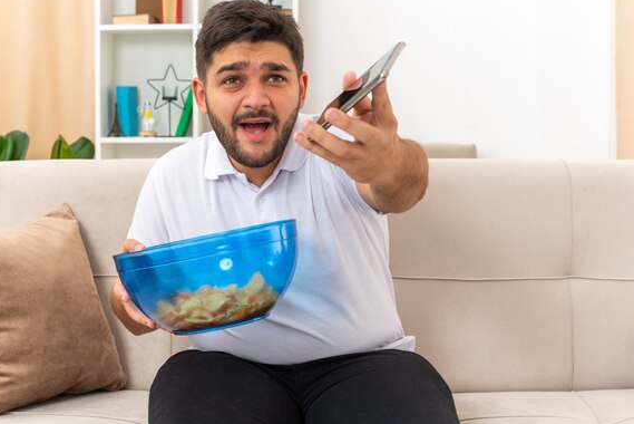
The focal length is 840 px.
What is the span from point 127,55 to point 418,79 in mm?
1394

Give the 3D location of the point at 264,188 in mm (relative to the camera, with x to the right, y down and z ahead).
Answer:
(-96, -44, 1550)

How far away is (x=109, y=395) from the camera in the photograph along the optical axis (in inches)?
68.4

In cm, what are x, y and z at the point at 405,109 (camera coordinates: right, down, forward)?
(42, -49, 406)

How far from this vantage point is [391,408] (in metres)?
1.31

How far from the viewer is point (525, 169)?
1868mm

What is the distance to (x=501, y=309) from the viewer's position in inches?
71.5

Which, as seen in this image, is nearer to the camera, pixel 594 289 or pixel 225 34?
pixel 225 34

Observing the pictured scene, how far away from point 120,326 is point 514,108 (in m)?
2.68

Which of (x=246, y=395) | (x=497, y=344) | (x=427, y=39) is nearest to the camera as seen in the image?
(x=246, y=395)

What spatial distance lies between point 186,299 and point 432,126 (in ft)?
9.74

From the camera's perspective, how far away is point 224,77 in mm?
1516

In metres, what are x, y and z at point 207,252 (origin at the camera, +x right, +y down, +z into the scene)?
(-0.16, 0.06, 1.21)

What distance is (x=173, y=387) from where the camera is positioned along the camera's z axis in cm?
140

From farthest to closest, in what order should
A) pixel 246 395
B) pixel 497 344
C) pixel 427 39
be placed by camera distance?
pixel 427 39 > pixel 497 344 > pixel 246 395

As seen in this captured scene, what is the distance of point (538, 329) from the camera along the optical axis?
181 cm

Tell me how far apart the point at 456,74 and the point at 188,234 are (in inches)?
107

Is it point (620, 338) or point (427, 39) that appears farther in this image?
point (427, 39)

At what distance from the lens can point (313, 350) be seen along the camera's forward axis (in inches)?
60.0

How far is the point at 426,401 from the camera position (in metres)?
1.33

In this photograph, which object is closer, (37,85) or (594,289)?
(594,289)

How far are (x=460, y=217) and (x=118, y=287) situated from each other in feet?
2.59

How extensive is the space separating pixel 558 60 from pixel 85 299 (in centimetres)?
283
